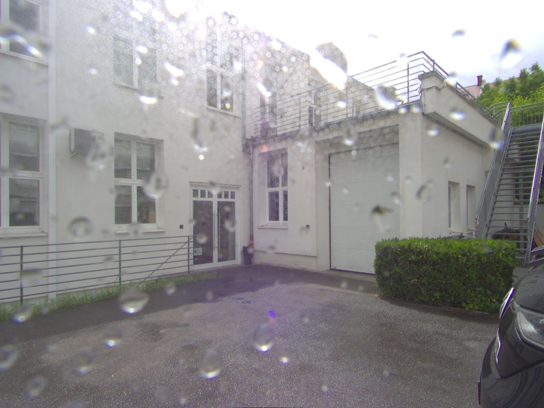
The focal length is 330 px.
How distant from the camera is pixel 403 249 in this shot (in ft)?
19.1

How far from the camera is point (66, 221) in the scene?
7.45 meters

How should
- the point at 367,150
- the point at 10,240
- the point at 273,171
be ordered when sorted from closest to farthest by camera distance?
1. the point at 10,240
2. the point at 367,150
3. the point at 273,171

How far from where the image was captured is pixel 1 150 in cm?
843

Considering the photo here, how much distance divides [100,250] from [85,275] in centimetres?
64

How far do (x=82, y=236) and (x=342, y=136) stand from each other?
692 cm

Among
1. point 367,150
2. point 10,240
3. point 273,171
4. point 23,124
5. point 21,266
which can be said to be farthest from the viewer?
point 273,171

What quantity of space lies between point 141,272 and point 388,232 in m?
6.56

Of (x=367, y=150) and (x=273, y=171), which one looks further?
(x=273, y=171)

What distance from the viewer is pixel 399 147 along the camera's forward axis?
8.72m

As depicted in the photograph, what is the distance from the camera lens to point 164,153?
367 inches

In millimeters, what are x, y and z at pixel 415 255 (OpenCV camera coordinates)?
(2418, 843, 5676)

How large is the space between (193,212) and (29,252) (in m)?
4.20

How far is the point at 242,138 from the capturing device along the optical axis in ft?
37.5

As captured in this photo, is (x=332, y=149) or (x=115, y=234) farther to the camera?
(x=332, y=149)

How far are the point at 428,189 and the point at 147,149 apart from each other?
7.53m

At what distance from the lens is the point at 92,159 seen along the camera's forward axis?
7.90 meters

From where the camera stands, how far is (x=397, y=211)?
8711 millimetres

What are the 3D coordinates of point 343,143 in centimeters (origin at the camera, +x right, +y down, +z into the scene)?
(206, -168, 973)

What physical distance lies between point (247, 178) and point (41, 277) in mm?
6510

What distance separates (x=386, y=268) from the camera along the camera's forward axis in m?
6.09

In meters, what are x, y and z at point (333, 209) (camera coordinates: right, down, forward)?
(1.83, 0.16, 10.08)

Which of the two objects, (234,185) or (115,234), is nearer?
(115,234)
